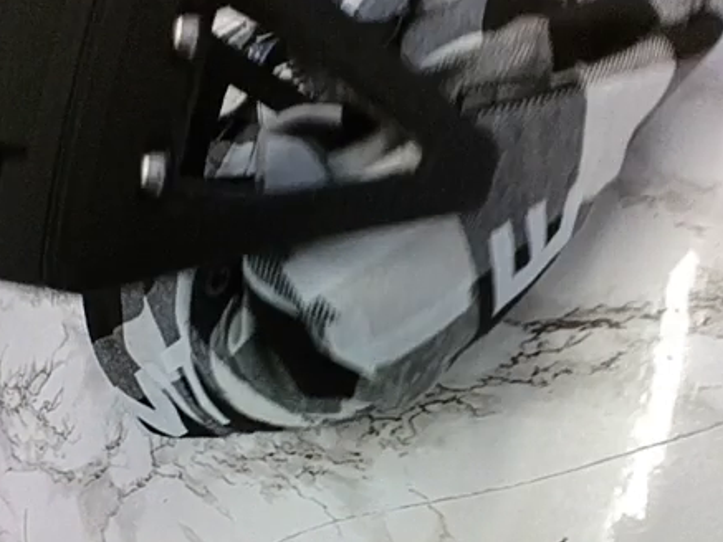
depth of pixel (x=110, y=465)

27.7 centimetres

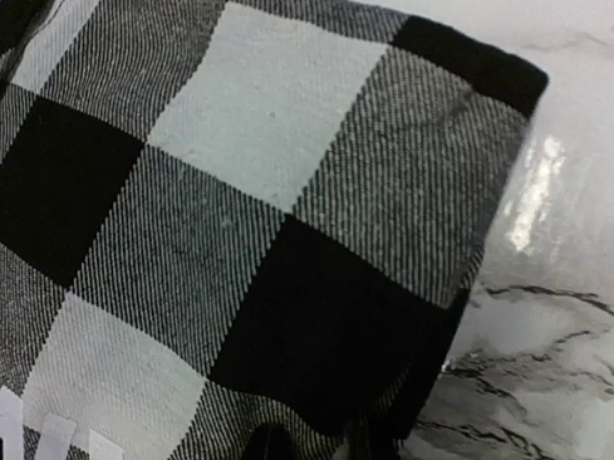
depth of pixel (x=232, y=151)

9.9 centimetres

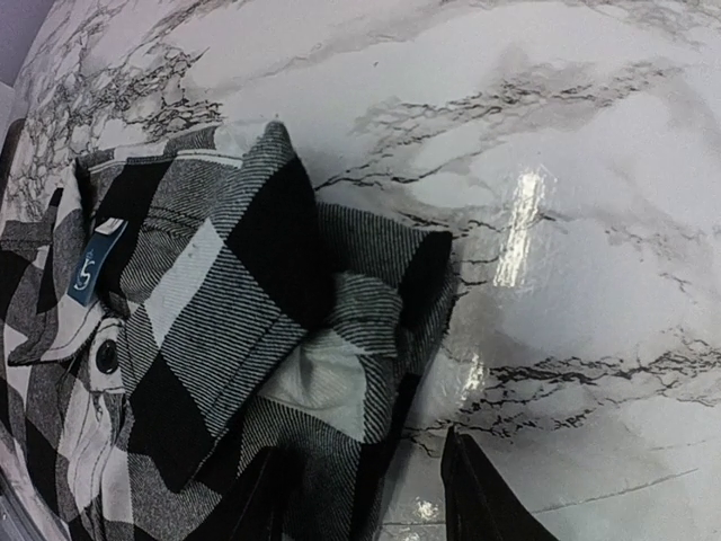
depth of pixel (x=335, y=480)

9.1 centimetres

